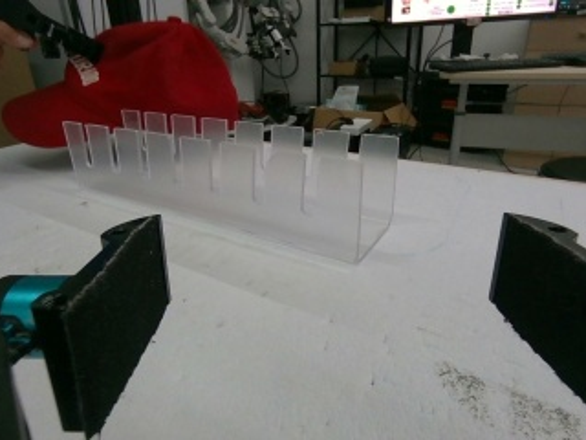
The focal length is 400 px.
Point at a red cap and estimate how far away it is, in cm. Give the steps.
Location: (162, 68)
Edge pixels: (27, 93), (226, 67)
Size in pixels = √((226 − 27)² + (93 − 67)²) = 201 px
Physical size ≈ 22.9 cm
Depth = focal length × physical size / size in pixels = 400 × 22.9 / 201 = 45.6 cm
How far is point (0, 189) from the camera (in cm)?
40.2
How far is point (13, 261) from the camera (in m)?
0.268
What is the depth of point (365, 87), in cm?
303.3
